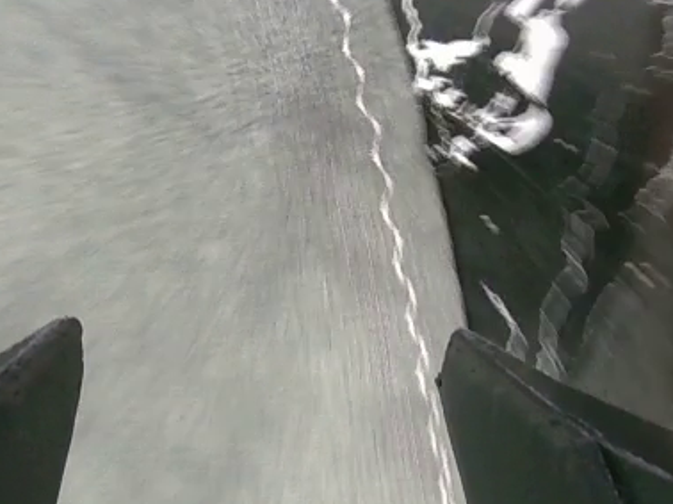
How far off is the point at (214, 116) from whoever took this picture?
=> 30.3 cm
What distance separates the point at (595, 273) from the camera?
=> 27.0 cm
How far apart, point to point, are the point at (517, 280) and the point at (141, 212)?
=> 16.5 cm
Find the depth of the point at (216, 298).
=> 30.6 cm
